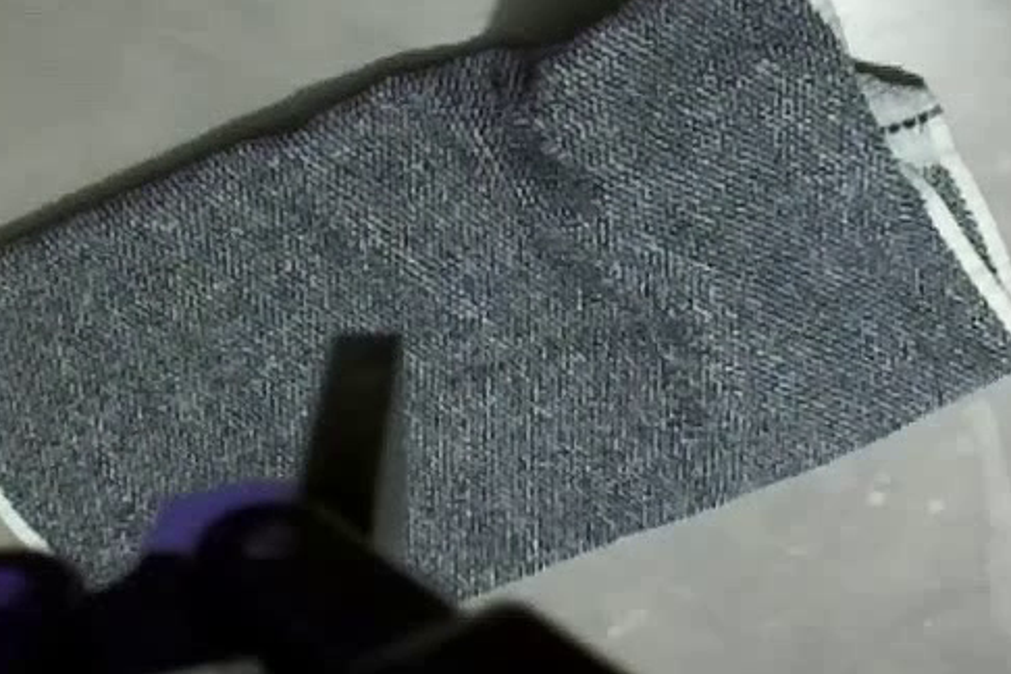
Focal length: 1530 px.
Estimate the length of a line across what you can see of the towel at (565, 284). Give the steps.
Real span ≈ 41.3 cm
Opposite edges: (14, 526), (944, 119)
Span in pixels = √((944 - 14)² + (526 - 119)²) = 1015 px
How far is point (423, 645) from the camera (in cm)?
9.6
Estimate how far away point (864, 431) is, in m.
0.639
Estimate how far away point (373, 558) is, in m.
0.114
